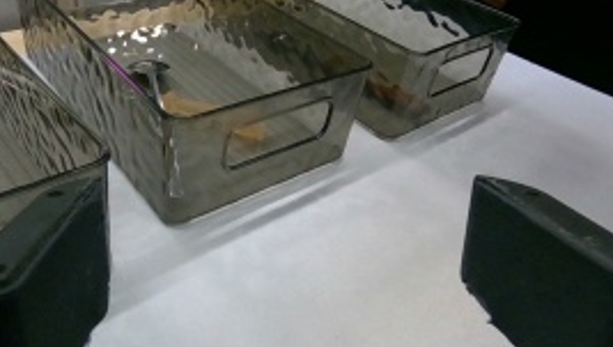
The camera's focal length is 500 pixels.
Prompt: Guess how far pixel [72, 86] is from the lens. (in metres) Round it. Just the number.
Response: 0.34

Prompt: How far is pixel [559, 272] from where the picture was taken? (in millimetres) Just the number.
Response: 84

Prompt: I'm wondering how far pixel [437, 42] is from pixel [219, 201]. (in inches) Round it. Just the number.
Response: 12

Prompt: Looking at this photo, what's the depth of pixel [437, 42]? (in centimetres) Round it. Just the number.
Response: 51

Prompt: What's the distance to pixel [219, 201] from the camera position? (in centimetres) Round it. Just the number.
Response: 30

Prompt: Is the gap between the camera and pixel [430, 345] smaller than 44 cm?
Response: Yes

